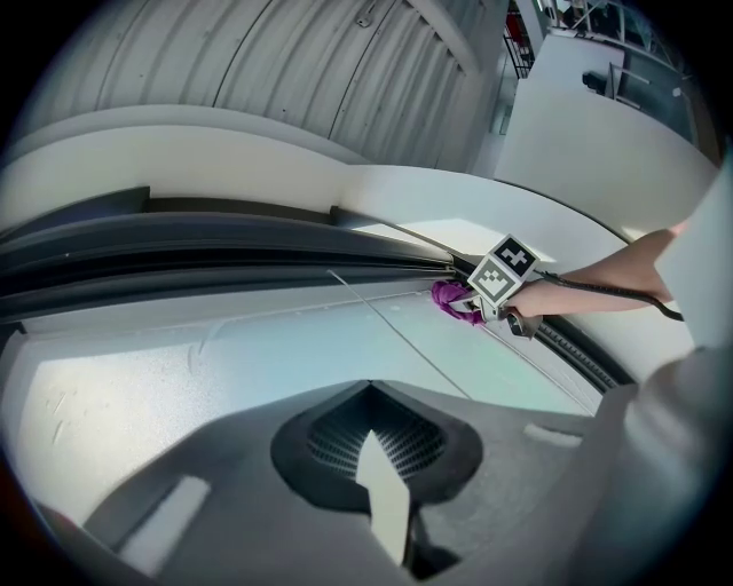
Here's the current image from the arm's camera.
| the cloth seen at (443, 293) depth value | 0.37m |
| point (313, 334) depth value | 0.20m |
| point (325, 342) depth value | 0.20m |
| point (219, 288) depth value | 0.11m |
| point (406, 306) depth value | 0.35m |
